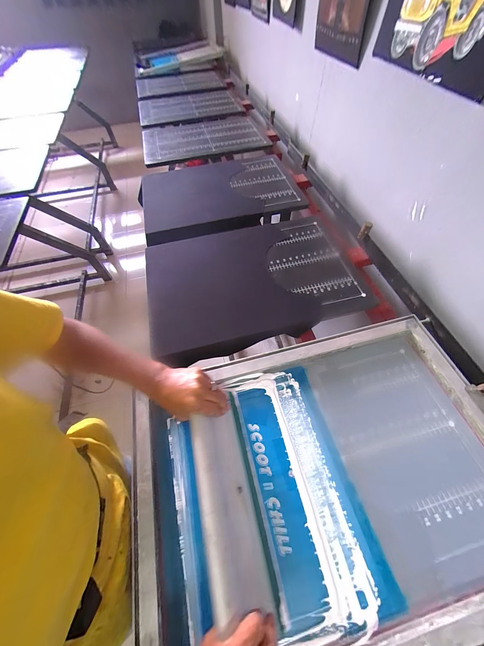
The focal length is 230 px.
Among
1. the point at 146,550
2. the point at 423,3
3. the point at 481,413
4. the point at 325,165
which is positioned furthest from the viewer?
the point at 325,165

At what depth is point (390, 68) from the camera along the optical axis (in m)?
0.60

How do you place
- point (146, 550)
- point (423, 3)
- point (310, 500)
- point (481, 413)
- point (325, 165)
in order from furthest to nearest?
point (325, 165), point (423, 3), point (481, 413), point (310, 500), point (146, 550)

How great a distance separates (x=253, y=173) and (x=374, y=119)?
43.7 cm

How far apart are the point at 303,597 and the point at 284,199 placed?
1.00m

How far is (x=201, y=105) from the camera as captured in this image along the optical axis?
1285mm

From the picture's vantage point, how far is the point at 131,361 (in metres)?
0.40

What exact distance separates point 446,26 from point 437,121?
15.1 cm

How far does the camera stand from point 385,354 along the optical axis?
1.731 feet

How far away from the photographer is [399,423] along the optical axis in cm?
45.3

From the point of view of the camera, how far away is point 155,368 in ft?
1.32

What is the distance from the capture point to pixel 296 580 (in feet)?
1.13

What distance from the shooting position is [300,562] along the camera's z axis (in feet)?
1.16

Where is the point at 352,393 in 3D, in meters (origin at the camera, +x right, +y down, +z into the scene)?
(0.236, 0.151, 0.490)

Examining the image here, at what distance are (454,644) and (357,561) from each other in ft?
0.39

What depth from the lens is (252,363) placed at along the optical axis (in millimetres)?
505

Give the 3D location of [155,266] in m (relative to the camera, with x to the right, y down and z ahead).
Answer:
(-0.273, -0.178, 0.725)

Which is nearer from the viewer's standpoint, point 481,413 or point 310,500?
point 310,500

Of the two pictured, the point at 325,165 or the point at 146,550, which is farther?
the point at 325,165

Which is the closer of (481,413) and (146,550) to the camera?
(146,550)

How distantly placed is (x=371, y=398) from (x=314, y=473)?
0.19 metres

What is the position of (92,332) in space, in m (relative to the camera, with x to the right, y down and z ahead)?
(-0.256, 0.016, 0.394)

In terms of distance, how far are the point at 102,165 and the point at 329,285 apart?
2523mm
